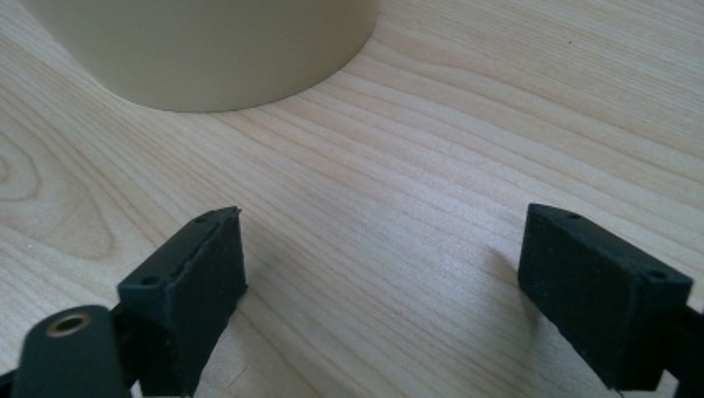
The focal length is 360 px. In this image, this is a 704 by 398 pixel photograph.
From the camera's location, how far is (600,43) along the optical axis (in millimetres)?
150

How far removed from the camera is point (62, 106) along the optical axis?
13.5 centimetres

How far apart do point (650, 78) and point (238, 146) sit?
0.522 ft

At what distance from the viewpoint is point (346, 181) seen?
0.118 m

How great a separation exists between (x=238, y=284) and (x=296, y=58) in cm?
7.6

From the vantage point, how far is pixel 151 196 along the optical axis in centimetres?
11.6

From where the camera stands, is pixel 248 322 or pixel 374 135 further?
pixel 374 135

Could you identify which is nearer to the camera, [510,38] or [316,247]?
[316,247]

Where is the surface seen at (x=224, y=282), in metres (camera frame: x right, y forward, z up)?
(-0.027, 0.077, -0.018)

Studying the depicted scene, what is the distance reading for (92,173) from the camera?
120mm

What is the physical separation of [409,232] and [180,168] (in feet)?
0.258

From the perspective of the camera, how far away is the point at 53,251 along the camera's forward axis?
0.106 m

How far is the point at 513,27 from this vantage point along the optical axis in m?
0.156

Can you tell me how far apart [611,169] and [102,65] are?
0.173 meters

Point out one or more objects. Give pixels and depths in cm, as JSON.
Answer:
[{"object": "container", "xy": [206, 50], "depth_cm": 10.7}, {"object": "worktop", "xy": [399, 206], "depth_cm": 11.4}]

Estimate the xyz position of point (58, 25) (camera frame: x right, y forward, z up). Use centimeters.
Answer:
(-8.6, 10.5, 5.1)

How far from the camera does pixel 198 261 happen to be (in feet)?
0.214
